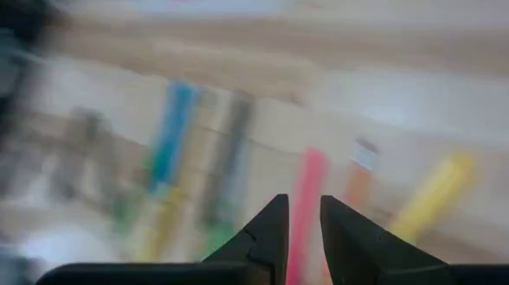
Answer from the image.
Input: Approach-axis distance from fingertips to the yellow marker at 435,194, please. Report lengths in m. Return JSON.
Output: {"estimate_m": 0.082}
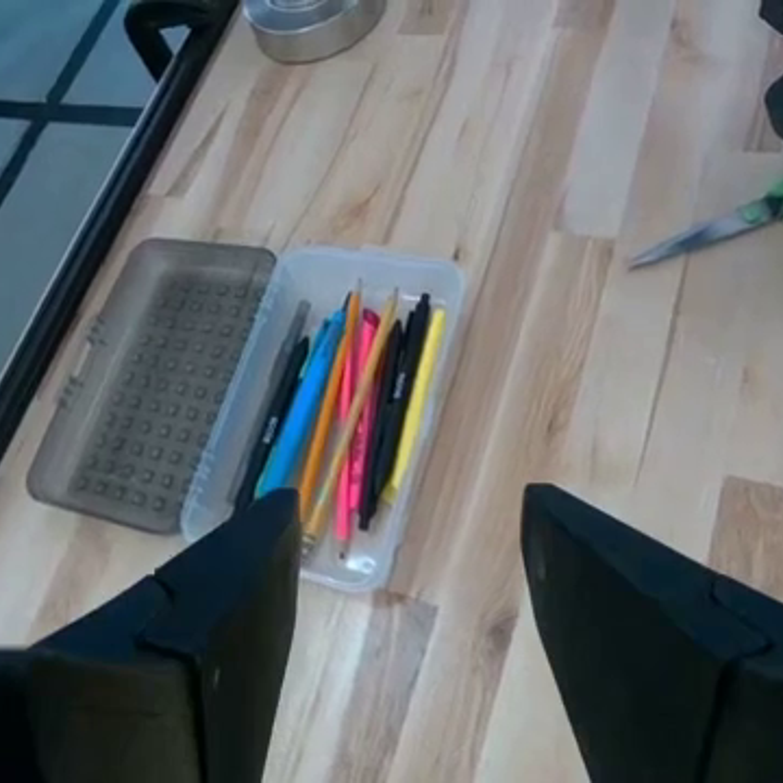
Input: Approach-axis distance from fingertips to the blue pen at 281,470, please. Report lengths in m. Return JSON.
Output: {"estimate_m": 0.312}
